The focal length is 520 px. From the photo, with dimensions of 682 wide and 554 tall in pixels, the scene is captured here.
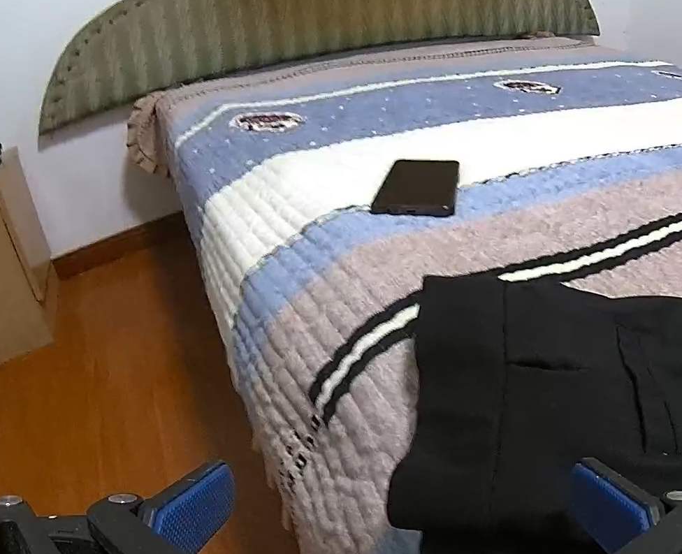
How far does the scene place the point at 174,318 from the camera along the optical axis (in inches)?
52.23

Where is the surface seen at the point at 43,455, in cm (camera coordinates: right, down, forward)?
(-65.4, 35.6, 95.3)

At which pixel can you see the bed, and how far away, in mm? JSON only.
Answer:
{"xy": [548, 182], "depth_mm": 515}

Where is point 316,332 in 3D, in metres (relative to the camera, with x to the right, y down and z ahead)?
(-0.017, 0.037, 0.356)

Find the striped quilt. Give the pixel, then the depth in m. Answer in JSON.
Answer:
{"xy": [339, 308], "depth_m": 0.354}

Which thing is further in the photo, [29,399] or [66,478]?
[29,399]

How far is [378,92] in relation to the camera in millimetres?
1010

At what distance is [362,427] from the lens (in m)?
0.27

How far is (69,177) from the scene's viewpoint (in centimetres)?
151.0

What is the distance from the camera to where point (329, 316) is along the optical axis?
1.173 ft

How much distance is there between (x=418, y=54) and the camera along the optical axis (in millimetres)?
1484

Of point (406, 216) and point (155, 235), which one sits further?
point (155, 235)

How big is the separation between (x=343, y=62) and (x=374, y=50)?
0.25m

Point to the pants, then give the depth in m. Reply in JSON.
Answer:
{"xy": [604, 406], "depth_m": 0.197}

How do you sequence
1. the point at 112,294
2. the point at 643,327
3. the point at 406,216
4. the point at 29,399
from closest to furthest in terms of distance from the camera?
the point at 643,327
the point at 406,216
the point at 29,399
the point at 112,294

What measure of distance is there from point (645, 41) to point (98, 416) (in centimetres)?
261.0

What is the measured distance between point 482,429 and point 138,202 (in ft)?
5.40

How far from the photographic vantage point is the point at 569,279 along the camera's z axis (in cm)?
34.0

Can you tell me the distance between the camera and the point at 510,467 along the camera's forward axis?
7.00 inches

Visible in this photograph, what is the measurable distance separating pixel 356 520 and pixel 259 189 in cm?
43.3
